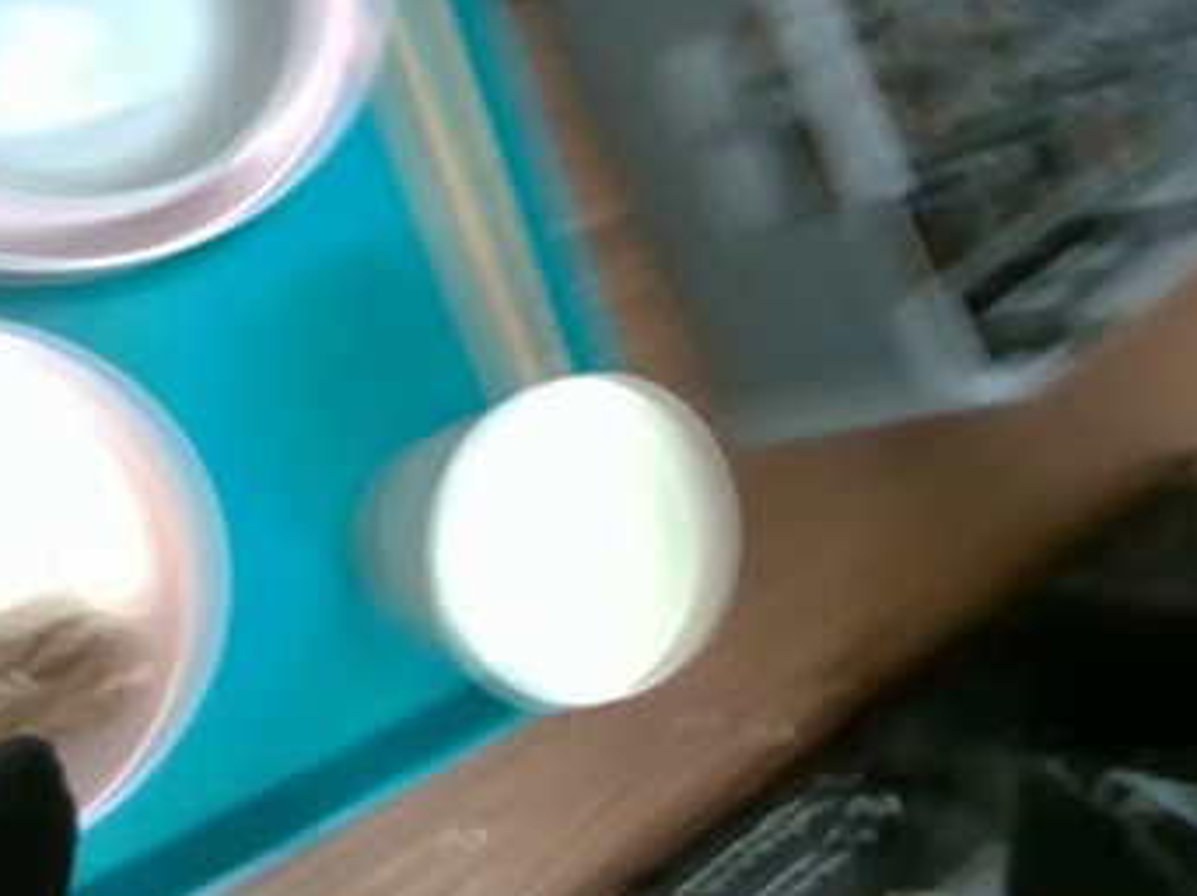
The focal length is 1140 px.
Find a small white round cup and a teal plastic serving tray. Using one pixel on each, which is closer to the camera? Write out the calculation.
Small white round cup: at (554, 537), depth ~ 29.8 cm
Teal plastic serving tray: at (337, 330), depth ~ 34.8 cm
Depths: 29.8 < 34.8
Closer to the camera: small white round cup
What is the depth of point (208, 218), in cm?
31.1
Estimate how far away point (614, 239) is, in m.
0.376
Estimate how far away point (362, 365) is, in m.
0.351
